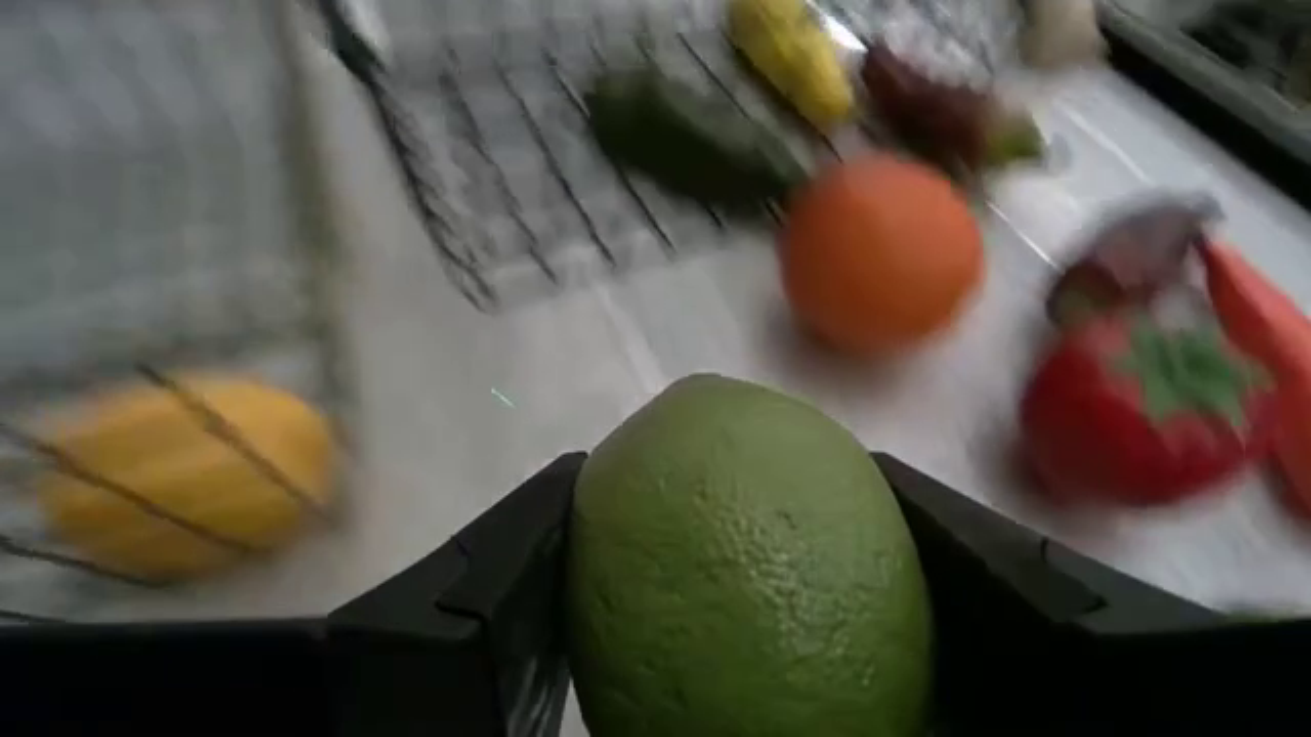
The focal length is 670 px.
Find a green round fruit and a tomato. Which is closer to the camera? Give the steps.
Green round fruit: pixel (748, 596), depth: about 7.3 cm
Tomato: pixel (1150, 400), depth: about 20.4 cm
Comparison: 7.3 < 20.4
Closer: green round fruit
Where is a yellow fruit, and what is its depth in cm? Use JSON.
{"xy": [134, 437], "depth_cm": 18.4}
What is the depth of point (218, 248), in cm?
29.4
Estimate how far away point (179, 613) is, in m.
0.20
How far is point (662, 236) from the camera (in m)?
0.32
